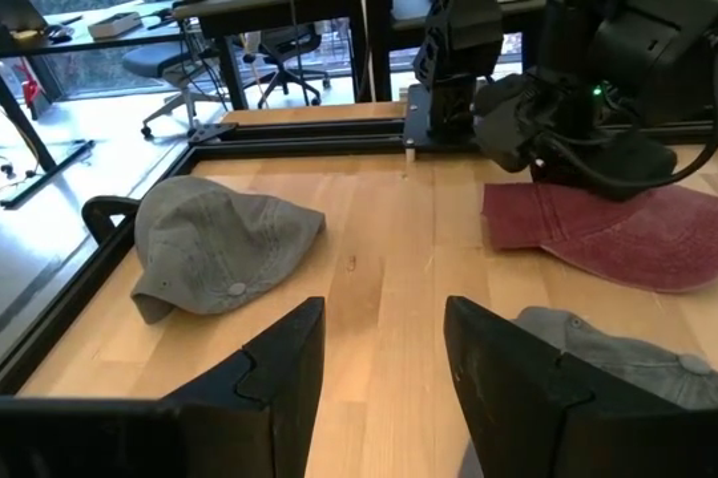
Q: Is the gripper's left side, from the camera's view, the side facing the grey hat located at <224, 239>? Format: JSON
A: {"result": "yes"}
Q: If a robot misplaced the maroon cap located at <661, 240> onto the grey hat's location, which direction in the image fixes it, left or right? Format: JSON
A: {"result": "right"}
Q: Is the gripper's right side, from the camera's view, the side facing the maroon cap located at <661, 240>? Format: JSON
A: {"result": "yes"}
